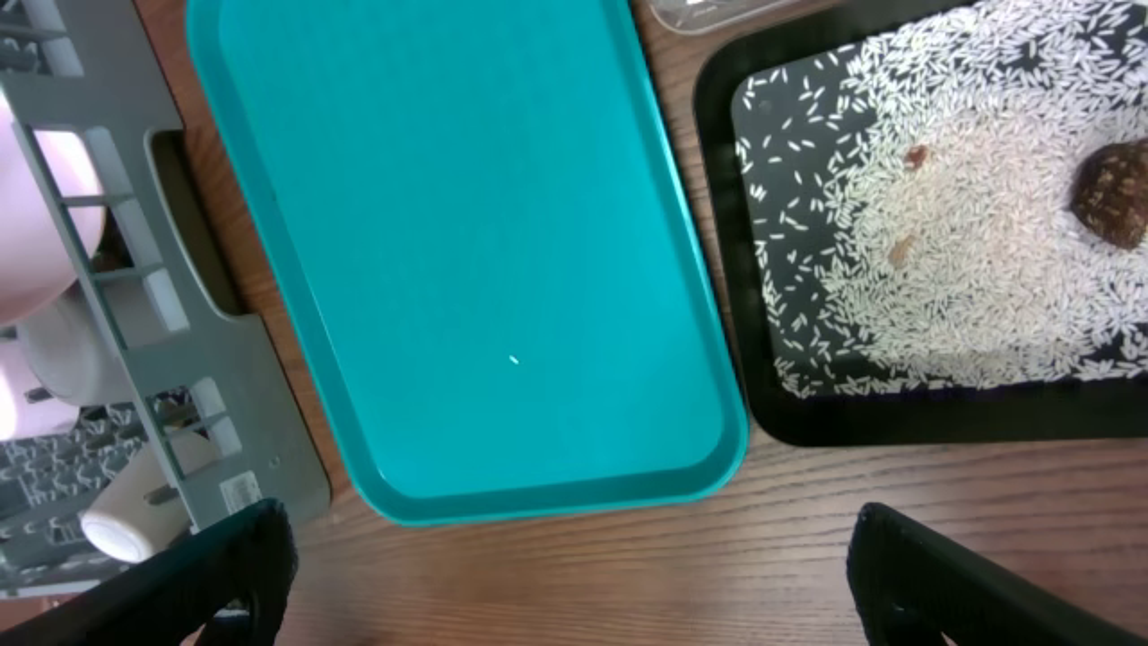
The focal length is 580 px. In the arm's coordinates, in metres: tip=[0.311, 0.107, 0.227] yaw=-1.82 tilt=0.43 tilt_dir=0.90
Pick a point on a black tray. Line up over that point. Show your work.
Black tray: at (1098, 410)
Spot straight below the gripper: (743, 283)
Gap right in the picture ~ 0.152 m
Gap up in the picture ~ -0.043 m
Picture right, in the arm's axes = (cos(yaw), sin(yaw)) = (cos(-1.82), sin(-1.82)) = (-0.247, -0.969)
Picture up, in the arm's axes = (-sin(yaw), cos(yaw)) = (0.969, -0.247)
Move = gap right * picture right + gap up * picture up = 0.152 * (-0.247, -0.969) + (-0.043) * (0.969, -0.247) = (-0.079, -0.137) m
New position = tip + move = (0.311, 0.107) + (-0.079, -0.137) = (0.232, -0.030) m
Length of the move = sqrt((-0.079)**2 + (-0.137)**2) = 0.158 m
Lined up to begin with (within 0.02 m)? 0.158 >= 0.02, so no
